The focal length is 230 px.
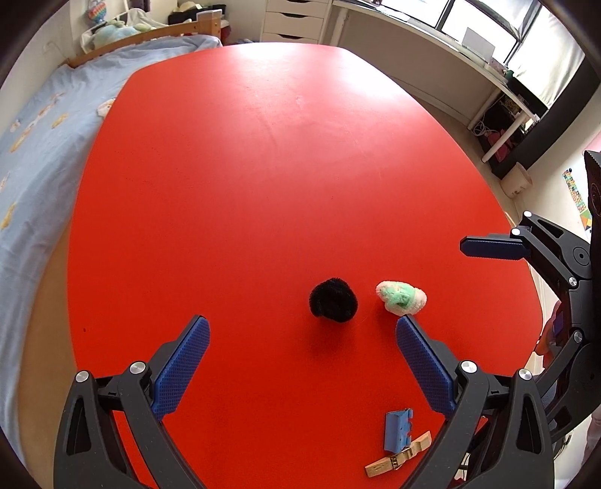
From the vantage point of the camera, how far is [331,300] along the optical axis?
137mm

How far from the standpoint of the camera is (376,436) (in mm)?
120

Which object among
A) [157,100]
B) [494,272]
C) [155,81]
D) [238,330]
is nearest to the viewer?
[238,330]

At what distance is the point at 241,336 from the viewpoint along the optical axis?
0.449 feet

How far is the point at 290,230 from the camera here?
0.563 ft

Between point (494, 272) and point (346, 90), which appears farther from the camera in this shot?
point (346, 90)

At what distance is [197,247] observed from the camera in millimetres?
154

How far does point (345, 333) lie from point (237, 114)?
24.7 centimetres

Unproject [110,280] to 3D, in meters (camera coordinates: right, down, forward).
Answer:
(-0.147, 0.019, 0.131)

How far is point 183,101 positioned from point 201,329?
0.29 meters

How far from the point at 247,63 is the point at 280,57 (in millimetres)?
71

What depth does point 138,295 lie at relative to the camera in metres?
0.13

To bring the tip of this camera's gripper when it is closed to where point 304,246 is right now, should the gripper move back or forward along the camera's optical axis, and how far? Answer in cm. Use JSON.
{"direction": "forward", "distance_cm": 3.8}

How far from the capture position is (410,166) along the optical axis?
0.23m

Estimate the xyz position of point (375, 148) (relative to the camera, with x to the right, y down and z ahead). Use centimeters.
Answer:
(8.2, -12.0, 23.2)

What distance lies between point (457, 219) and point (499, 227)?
0.10 metres

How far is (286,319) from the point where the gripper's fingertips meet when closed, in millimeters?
20

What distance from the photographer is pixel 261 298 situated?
148 mm

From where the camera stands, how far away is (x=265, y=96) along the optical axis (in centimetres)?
24.3

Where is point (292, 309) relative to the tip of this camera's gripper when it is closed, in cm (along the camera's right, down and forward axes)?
(-0.7, 0.1, 1.9)

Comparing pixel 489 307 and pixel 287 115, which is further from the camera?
pixel 287 115

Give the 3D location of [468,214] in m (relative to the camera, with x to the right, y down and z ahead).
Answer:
(0.197, -0.049, 0.221)

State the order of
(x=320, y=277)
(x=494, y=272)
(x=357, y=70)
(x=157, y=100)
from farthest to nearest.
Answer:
(x=357, y=70)
(x=157, y=100)
(x=494, y=272)
(x=320, y=277)

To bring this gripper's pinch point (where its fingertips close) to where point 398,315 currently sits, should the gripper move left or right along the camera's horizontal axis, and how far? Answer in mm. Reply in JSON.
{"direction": "right", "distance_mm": 67}

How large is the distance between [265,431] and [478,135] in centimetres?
222.9

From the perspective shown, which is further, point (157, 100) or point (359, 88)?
point (359, 88)
